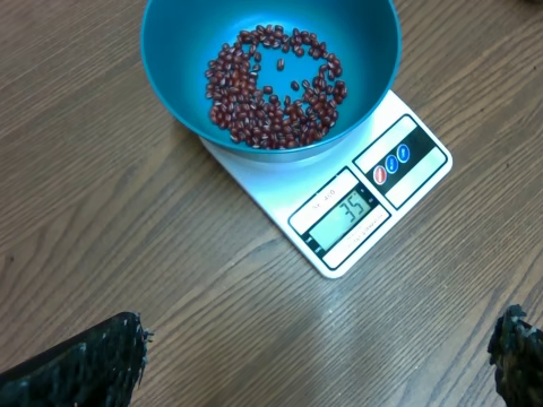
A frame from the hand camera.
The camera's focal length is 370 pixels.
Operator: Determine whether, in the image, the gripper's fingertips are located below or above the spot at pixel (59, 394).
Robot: Above.
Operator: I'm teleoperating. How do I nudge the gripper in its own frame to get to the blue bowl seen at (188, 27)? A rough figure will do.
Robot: Left by 0.10 m, up by 0.07 m, forward by 0.23 m.
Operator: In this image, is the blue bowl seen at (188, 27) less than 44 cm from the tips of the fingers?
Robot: Yes.
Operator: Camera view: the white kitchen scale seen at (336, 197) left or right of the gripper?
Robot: Right.
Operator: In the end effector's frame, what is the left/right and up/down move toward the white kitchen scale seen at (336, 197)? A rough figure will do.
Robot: Right by 0.01 m, down by 0.05 m.
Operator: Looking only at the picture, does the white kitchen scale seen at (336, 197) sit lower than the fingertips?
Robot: No.
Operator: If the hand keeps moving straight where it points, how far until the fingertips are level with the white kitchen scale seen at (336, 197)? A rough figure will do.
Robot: Roughly 0.20 m.
